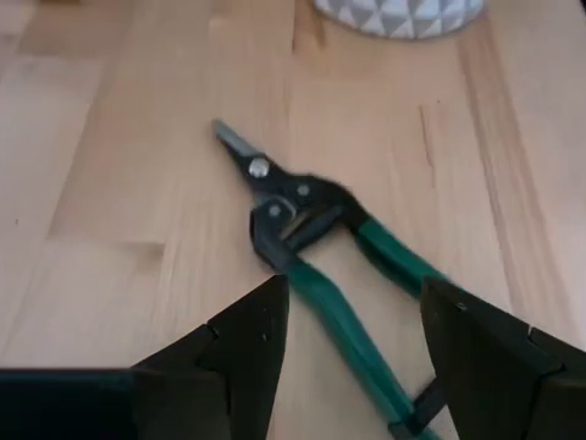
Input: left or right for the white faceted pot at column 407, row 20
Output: That's right.
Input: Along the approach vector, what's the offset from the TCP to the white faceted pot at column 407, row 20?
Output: Roughly 13.7cm.
